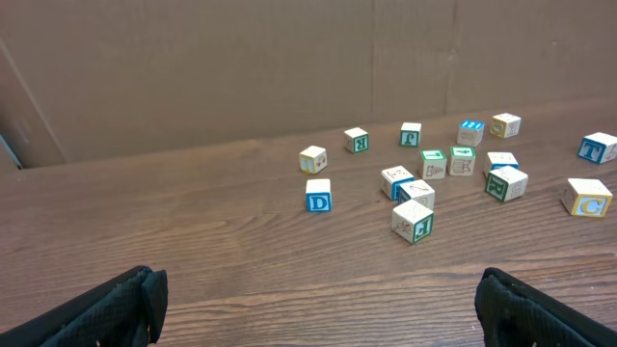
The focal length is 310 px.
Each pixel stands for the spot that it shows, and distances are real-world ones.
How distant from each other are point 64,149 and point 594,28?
1.059 meters

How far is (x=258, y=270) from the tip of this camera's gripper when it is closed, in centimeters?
24.0

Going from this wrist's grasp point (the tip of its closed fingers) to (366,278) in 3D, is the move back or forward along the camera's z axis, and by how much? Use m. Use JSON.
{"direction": "forward", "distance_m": 0.201}

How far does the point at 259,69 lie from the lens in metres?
0.575

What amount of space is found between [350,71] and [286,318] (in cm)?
45.2

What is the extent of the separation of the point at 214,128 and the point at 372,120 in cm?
31.9

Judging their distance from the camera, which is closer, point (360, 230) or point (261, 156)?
point (360, 230)

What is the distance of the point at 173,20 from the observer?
530 mm

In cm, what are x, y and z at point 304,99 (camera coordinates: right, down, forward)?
(-1.0, -14.4, 60.6)

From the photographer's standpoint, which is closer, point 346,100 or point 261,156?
point 261,156

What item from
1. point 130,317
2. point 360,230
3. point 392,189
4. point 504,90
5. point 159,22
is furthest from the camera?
point 504,90

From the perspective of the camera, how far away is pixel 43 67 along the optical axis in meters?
0.563

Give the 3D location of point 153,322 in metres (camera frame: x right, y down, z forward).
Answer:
(-0.046, 0.044, 0.091)

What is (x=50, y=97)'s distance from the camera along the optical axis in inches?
23.30

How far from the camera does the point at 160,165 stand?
0.562 m

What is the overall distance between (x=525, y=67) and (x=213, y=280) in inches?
25.96

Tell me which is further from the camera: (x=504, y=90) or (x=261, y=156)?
(x=504, y=90)

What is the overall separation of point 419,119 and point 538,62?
0.242 metres

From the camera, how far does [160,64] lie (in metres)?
0.566

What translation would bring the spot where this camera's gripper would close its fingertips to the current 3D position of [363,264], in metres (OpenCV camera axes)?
(0.055, 0.056, 0.217)

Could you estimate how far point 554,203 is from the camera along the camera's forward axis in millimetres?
355

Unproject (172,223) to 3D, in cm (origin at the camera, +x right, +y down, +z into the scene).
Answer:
(-18.0, 6.4, 40.9)

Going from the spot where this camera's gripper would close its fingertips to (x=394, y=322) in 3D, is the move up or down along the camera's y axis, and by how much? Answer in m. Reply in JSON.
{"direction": "down", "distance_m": 0.088}

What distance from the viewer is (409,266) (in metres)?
0.303

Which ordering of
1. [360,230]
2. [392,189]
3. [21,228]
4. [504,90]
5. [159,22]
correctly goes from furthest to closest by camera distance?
[504,90] > [159,22] > [21,228] > [392,189] > [360,230]

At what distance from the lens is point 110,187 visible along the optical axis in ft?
1.680

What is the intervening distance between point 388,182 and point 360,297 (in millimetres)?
160
